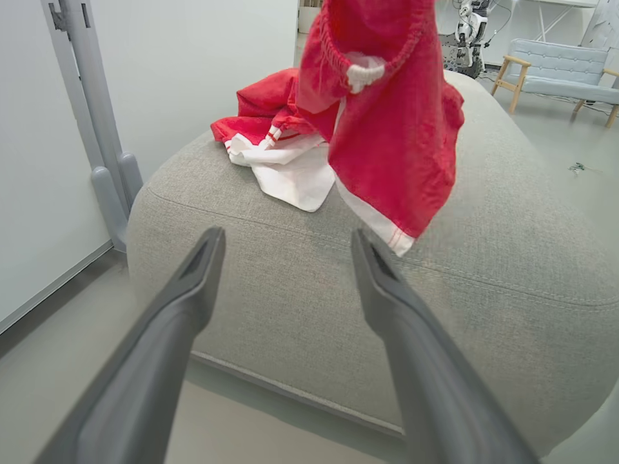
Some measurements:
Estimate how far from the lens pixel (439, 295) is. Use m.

roughly 0.285m

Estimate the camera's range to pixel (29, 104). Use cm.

roughly 40.5cm

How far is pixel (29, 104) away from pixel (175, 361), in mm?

roughly 557mm

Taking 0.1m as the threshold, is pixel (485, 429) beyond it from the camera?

no

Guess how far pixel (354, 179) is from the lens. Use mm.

roughly 249mm

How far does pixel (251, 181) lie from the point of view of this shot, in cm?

roughly 33.7cm

